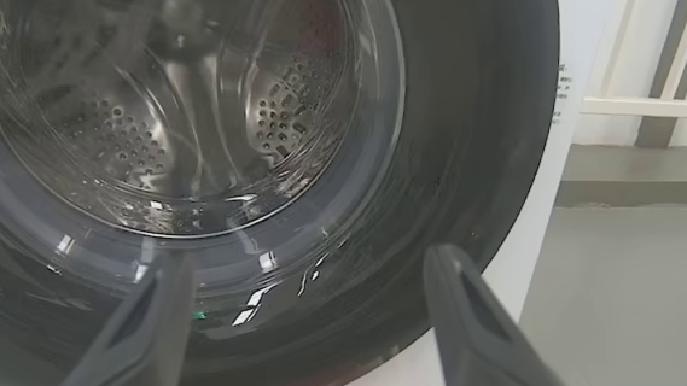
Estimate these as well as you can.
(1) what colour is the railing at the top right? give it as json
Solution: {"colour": "white"}
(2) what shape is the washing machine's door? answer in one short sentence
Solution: the door is round.
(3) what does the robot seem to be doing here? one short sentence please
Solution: it seems to be reaching toward the front of a washing machine, maybe to work with its door or load.
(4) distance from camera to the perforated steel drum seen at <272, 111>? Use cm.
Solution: ~45.0 cm.
